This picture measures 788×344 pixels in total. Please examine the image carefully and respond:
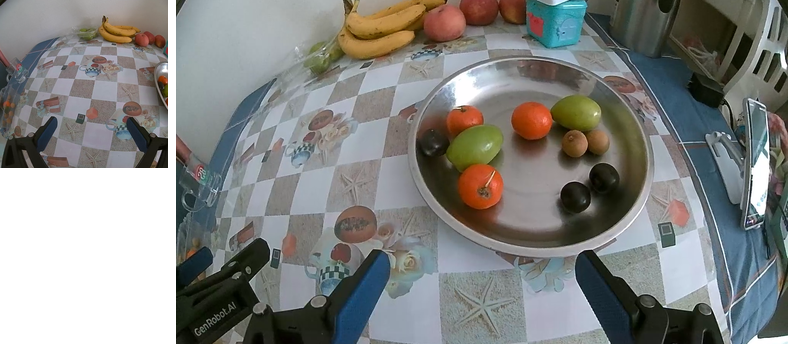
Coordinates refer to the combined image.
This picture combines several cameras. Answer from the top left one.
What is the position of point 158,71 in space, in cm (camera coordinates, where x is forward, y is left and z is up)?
(19.7, -24.8, 5.2)

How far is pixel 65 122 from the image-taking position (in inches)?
7.63

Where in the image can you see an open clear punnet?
(81, 32)

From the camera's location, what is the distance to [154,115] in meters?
0.148

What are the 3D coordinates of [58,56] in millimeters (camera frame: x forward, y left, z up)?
(359, 116, 128)

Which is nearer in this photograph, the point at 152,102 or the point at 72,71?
the point at 152,102

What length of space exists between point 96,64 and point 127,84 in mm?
126

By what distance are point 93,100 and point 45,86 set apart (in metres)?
0.181

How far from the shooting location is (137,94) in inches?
7.61

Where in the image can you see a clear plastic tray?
(1, 105)

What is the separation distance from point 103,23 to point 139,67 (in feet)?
0.930

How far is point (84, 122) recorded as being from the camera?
0.184 metres

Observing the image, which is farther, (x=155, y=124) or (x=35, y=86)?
(x=35, y=86)

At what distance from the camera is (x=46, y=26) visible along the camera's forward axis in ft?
1.542

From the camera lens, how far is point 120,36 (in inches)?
12.49

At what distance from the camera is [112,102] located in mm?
197

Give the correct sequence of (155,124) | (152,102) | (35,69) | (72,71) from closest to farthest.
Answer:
1. (155,124)
2. (152,102)
3. (72,71)
4. (35,69)

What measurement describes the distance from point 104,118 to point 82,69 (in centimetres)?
17.5

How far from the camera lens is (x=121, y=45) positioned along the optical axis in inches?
12.62
